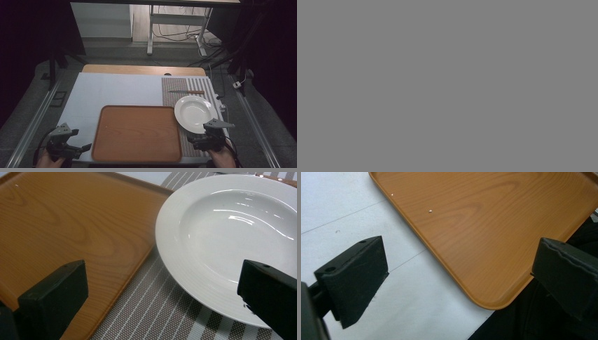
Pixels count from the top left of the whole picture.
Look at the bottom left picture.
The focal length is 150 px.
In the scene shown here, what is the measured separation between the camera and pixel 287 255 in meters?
0.186

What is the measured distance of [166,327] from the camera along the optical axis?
0.536 ft

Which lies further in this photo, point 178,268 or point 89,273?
point 89,273

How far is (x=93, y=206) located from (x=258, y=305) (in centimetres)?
26.9

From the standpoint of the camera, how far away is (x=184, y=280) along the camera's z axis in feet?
0.509

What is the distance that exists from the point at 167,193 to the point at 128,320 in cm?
20.8

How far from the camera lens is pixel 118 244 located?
222 mm

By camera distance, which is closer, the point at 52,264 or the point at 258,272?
the point at 258,272

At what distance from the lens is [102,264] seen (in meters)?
0.208

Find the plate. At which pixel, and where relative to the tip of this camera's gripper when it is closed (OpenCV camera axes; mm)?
(237, 235), offset (114, -35, 95)

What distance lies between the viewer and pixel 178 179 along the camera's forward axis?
290mm

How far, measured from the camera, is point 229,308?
139 mm

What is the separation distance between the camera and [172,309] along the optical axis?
0.565 ft

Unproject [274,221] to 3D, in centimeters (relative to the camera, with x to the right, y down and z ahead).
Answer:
(17.2, -4.7, 20.7)

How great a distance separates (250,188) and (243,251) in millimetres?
96

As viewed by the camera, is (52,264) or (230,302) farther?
(52,264)

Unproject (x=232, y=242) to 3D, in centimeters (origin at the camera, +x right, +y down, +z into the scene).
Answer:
(11.3, -1.7, 20.3)

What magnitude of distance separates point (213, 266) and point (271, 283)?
12.2 centimetres
